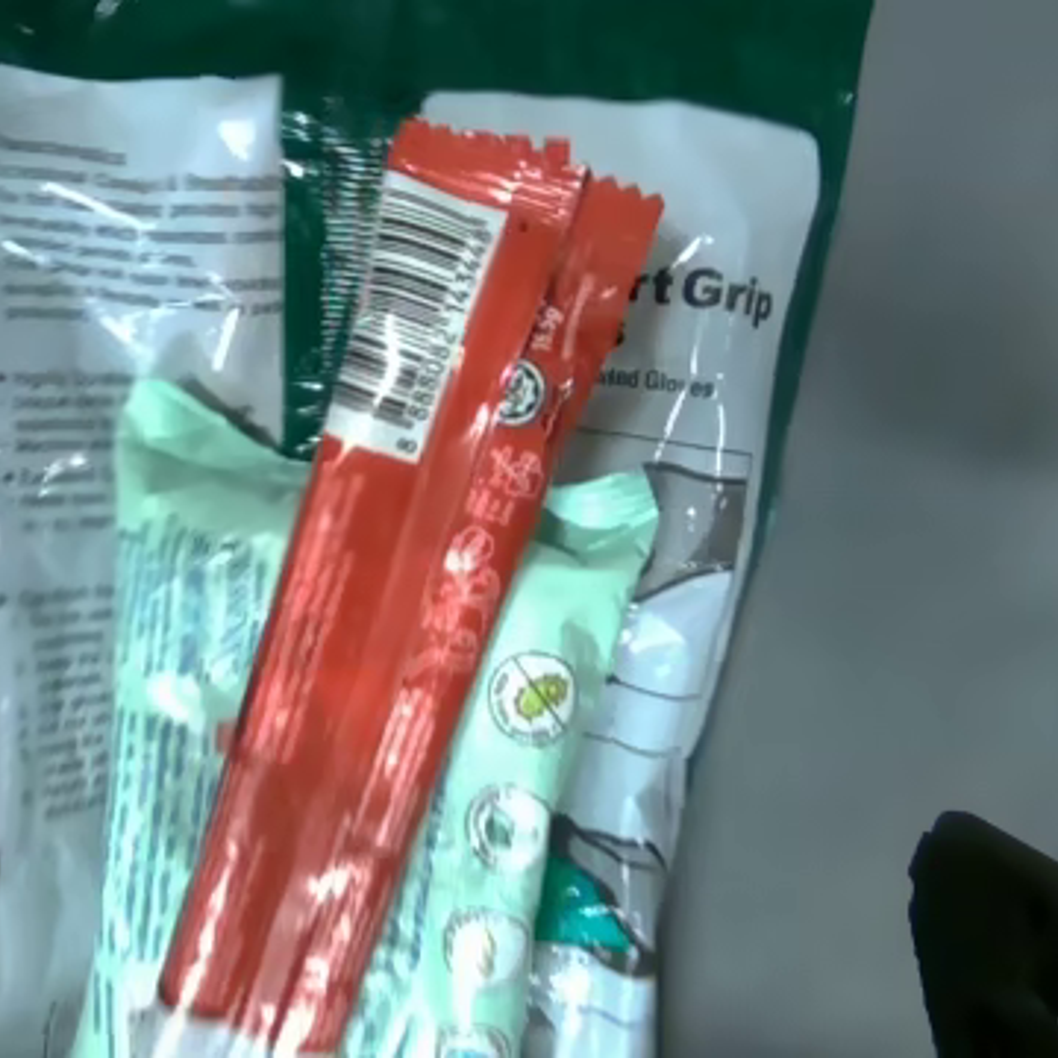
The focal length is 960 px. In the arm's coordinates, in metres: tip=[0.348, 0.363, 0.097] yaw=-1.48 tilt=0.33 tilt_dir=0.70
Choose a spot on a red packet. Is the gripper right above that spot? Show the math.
Red packet: at (398, 559)
Going straight down, the gripper lands at: (467, 742)
Offset right in the image ≈ -0.009 m
Offset up in the image ≈ 0.025 m
Image right, in the arm's axes = (cos(yaw), sin(yaw)) = (cos(-1.48), sin(-1.48)) = (0.091, -0.996)
Image up, in the arm's axes = (-sin(yaw), cos(yaw)) = (0.996, 0.091)
Move = offset right × image right + offset up × image up = -0.009 × (0.091, -0.996) + 0.025 × (0.996, 0.091) = (0.024, 0.011) m
New position = tip + move = (0.348, 0.363) + (0.024, 0.011) = (0.372, 0.374) m
Distance to move = √(0.024² + 0.011²) = 0.026 m
Lined up (within 0.02 m)? 0.026 ≥ 0.02, so no
